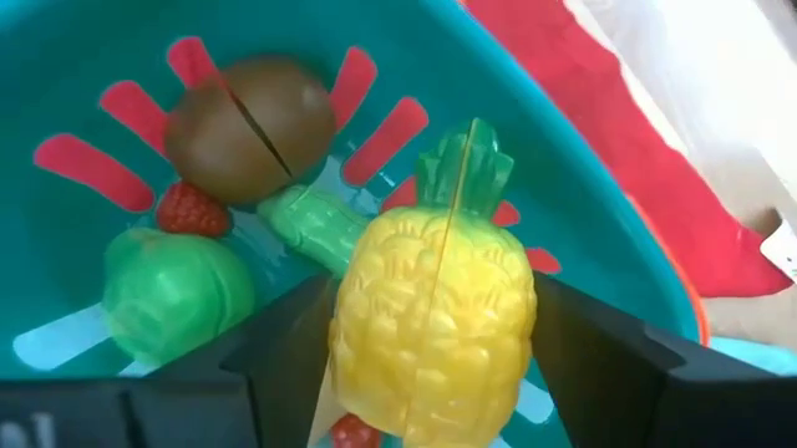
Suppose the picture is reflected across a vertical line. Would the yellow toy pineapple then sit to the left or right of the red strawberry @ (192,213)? left
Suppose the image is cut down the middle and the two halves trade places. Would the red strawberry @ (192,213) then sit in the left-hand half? no
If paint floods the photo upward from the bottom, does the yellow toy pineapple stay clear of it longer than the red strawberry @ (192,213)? no
